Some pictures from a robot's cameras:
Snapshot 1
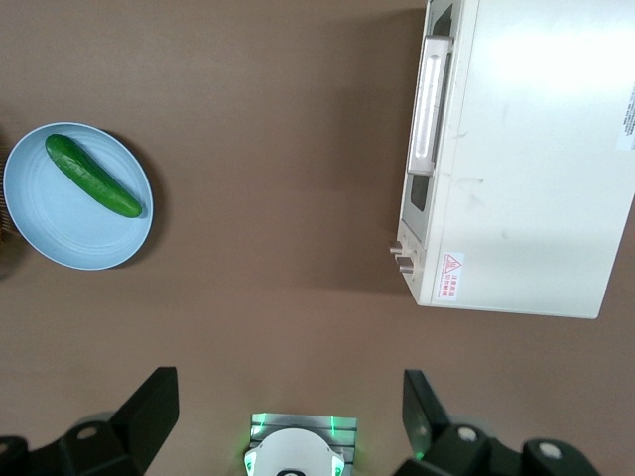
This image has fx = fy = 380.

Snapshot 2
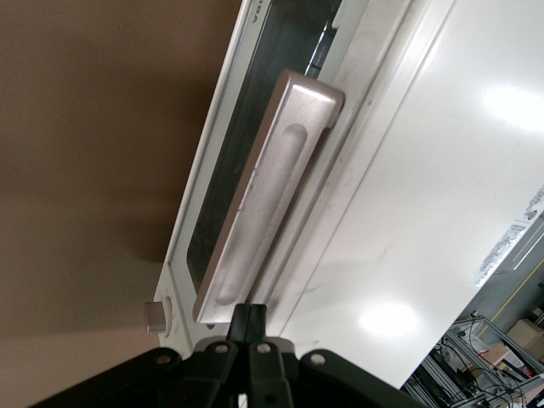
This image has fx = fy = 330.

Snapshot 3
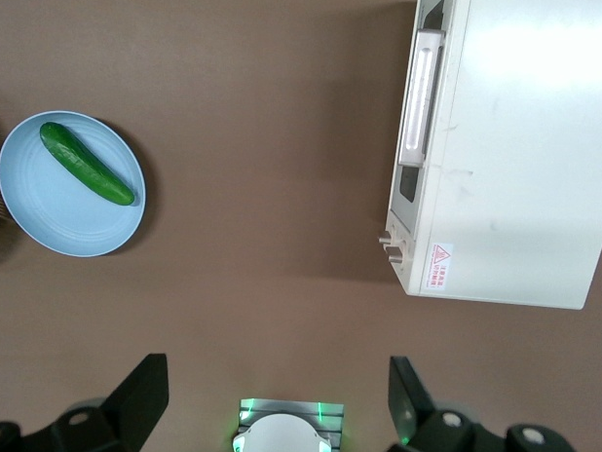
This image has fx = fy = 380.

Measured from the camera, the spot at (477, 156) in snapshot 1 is 37.6 cm away.
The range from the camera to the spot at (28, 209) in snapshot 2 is 28.2 cm.
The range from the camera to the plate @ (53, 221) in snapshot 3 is 61.3 cm.
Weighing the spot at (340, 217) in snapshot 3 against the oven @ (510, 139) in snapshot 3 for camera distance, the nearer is the oven @ (510, 139) in snapshot 3.
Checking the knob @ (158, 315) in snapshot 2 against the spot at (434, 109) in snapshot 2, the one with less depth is the spot at (434, 109) in snapshot 2.
